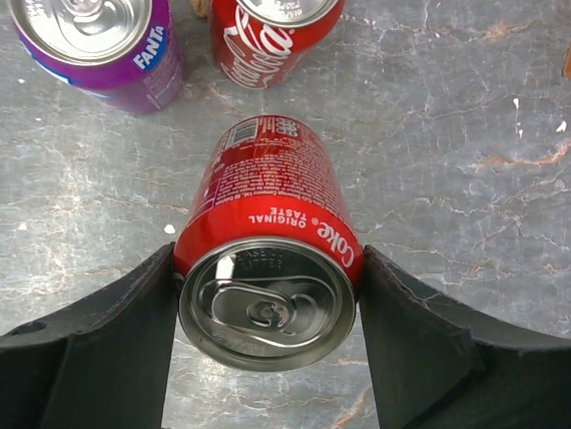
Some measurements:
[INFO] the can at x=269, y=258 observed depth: 11 cm
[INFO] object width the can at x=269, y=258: 6 cm
